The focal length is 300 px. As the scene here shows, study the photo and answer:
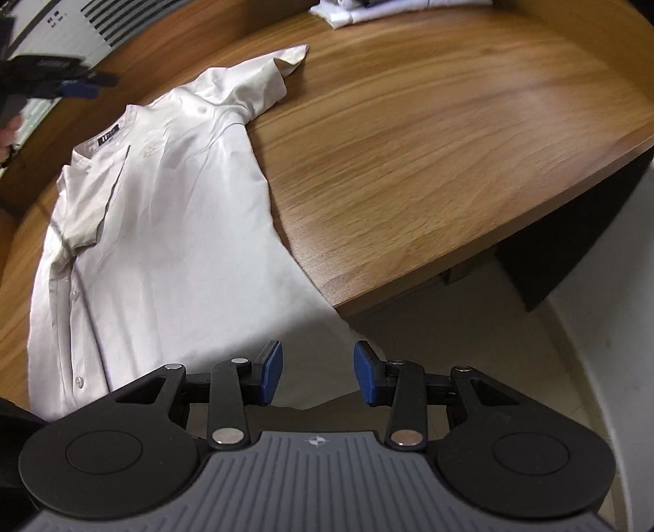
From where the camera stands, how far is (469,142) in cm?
17.8

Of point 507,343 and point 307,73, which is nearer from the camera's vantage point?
point 307,73

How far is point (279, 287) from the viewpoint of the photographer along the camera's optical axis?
0.166 meters

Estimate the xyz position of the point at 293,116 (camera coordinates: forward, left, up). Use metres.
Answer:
(0.236, 0.031, 0.140)

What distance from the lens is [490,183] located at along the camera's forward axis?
162 mm

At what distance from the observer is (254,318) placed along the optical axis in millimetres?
164

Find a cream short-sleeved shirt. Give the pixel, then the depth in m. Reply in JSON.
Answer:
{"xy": [171, 213], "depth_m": 0.223}

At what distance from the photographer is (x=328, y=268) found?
0.168 m

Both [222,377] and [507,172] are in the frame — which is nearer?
[222,377]

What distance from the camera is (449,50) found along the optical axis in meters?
0.232

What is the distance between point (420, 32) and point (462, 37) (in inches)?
2.02

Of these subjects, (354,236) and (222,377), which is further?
(354,236)

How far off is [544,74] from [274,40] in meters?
0.360

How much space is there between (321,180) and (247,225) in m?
0.057

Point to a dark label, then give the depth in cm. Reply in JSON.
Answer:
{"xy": [108, 136], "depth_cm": 37.3}

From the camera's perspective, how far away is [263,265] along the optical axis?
0.568 ft

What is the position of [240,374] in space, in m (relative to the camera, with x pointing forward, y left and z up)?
(0.086, 0.027, -0.029)

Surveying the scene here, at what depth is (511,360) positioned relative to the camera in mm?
697

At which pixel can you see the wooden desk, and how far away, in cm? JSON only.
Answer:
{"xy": [408, 156], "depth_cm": 18.6}

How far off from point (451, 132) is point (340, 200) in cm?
9.7
